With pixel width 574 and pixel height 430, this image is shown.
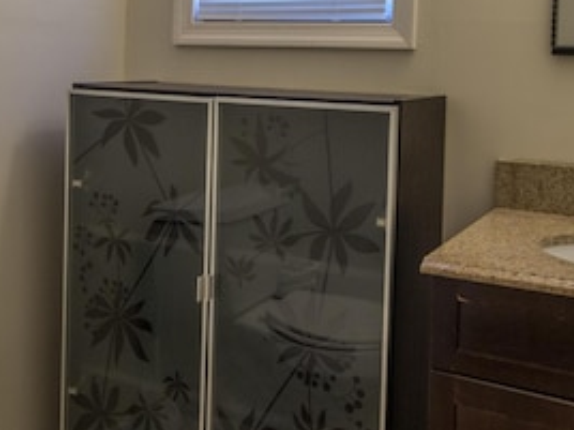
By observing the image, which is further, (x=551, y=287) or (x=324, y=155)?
(x=324, y=155)

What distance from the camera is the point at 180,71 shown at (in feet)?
7.07

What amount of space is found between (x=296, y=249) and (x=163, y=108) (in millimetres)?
492

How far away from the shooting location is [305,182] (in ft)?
5.40

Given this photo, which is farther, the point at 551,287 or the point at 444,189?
the point at 444,189

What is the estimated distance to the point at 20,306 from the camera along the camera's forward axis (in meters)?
2.05

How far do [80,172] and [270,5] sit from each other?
0.70m

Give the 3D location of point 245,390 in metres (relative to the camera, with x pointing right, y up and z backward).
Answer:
(-0.09, -0.41, -1.78)

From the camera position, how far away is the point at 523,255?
1.32 meters

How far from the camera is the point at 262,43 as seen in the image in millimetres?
1996

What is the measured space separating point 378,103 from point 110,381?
41.6 inches

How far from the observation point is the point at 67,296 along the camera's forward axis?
2015 millimetres

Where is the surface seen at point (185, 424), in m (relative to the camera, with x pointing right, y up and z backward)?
(-0.24, -0.51, -1.88)

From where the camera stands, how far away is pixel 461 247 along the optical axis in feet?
4.48

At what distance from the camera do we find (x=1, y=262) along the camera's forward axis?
197 centimetres

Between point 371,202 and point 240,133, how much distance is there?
0.37 meters

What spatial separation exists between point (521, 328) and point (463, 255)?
16 centimetres

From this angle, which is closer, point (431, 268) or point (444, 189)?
point (431, 268)

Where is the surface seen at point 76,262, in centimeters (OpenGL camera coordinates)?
(-56, -11, -199)

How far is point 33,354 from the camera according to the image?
6.94 ft

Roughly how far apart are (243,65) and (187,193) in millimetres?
485
